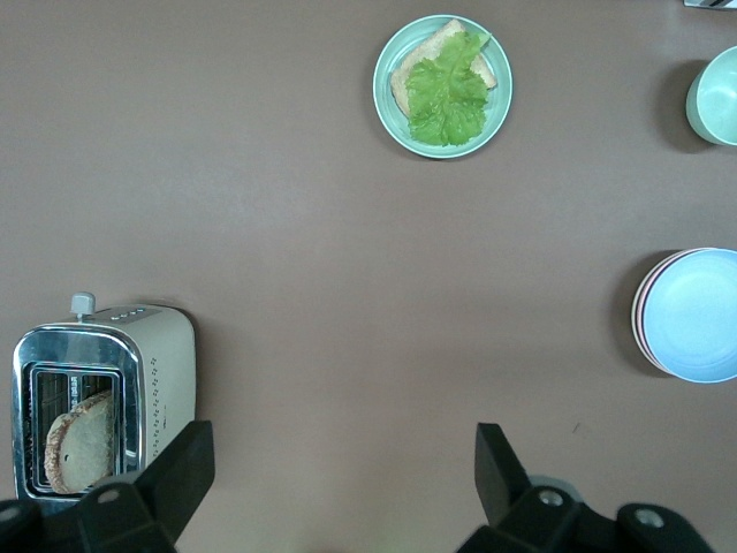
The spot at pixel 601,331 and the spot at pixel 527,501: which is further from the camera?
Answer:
spot at pixel 601,331
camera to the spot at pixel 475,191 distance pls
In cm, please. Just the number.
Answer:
67.1
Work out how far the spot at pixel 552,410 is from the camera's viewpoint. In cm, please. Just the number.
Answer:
70.4
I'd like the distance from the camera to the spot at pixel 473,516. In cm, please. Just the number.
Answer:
72.0
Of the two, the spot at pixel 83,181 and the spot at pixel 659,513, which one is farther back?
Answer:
spot at pixel 83,181
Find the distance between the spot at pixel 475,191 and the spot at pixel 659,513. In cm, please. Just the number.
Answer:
61.2
